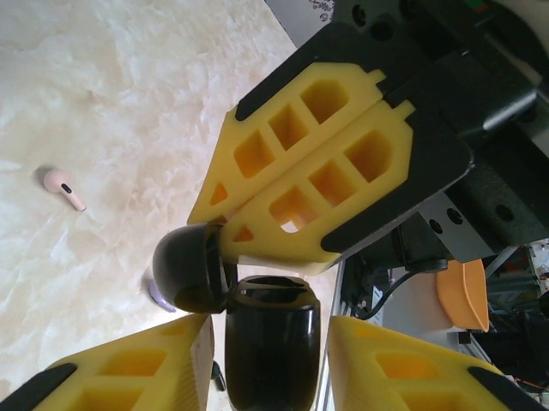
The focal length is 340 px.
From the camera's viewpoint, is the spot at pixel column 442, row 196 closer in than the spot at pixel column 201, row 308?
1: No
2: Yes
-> 1
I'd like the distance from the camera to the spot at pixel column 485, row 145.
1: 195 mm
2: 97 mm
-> 2
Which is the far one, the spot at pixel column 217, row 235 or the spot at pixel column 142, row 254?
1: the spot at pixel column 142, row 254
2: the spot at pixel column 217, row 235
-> 1
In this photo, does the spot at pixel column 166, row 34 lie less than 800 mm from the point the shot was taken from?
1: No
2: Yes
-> 2
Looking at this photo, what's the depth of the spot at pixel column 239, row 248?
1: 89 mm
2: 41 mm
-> 1
